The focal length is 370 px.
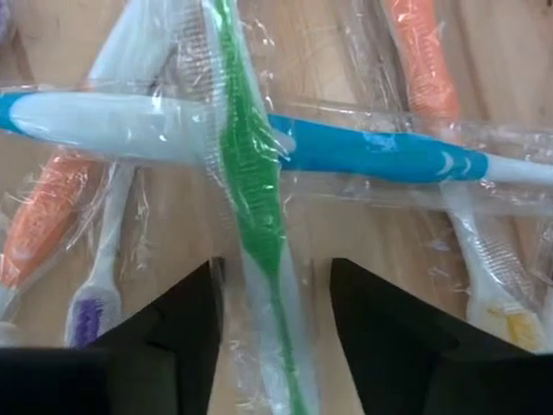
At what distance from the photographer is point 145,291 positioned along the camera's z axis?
4.17 inches

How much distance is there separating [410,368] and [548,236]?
0.248 ft

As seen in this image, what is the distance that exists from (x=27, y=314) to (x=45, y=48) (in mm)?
76

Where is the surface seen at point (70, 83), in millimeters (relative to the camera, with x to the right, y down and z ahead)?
(-58, -35, 100)

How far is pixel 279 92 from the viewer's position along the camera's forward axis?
0.345ft

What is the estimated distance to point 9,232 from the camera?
9.7 cm

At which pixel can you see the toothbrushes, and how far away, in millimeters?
[243,197], 82 millimeters

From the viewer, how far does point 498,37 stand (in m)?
0.109

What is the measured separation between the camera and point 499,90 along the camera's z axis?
11.0 cm

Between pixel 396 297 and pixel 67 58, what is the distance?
4.11 inches

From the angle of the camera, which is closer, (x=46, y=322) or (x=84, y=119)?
(x=84, y=119)

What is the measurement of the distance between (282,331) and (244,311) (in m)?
0.012

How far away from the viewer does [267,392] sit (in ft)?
0.348

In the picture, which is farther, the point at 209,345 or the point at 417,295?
the point at 417,295

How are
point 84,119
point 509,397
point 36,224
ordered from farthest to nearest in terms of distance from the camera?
point 36,224, point 84,119, point 509,397

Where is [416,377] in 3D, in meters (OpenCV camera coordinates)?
(0.023, 0.029, 0.065)

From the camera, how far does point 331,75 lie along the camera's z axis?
106 millimetres

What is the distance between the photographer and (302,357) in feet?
0.335
